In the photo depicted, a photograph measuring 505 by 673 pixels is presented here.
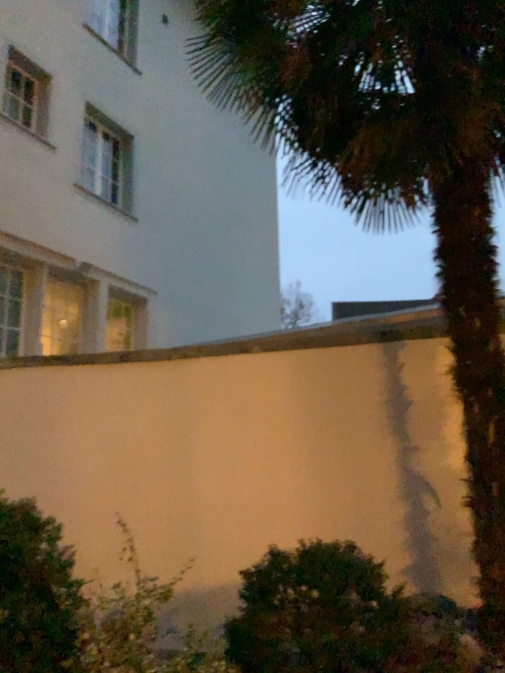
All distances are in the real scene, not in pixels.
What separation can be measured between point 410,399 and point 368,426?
1.14ft

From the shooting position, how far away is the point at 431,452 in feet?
12.6

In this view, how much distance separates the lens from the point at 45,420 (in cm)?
469

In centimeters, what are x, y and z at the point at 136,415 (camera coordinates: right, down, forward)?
(-92, 69, 451)

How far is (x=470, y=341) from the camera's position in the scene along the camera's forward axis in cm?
322

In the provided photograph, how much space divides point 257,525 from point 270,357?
4.00 ft

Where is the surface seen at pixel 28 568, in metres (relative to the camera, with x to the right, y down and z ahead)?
(-0.81, 0.87, 2.05)

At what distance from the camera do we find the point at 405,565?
144 inches

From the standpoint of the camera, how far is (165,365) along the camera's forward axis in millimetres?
4523

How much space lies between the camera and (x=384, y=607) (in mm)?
2367

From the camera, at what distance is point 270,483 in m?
4.09

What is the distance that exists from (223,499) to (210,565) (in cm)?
45

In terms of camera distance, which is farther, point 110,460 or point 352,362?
point 110,460

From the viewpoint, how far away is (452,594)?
353 centimetres

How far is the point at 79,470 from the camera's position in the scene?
4477 mm

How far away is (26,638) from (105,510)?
242cm

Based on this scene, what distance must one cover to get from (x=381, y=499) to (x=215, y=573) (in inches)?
49.5

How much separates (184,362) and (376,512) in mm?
1815

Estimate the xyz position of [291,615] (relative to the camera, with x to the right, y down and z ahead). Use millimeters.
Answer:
(170, 1199, 2365)
